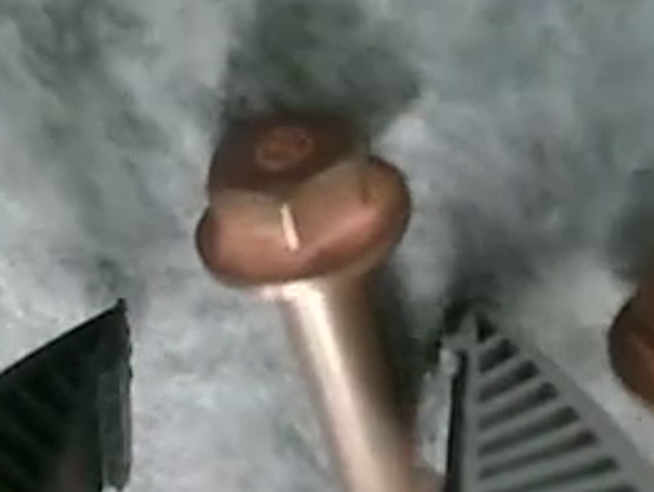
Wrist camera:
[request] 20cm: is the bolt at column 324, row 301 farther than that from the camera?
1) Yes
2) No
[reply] 2) No
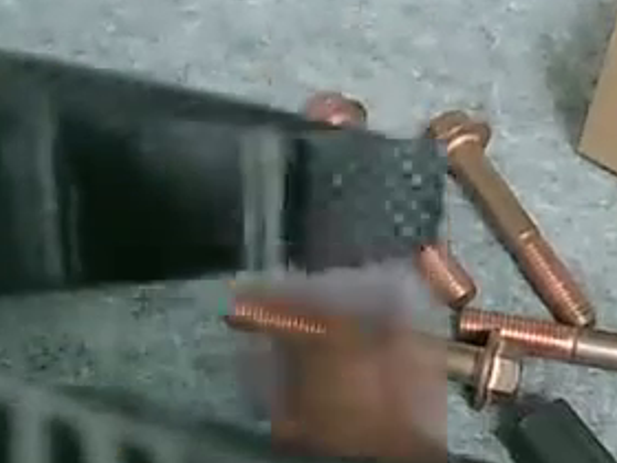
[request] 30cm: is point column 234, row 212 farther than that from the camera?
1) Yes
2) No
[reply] 2) No
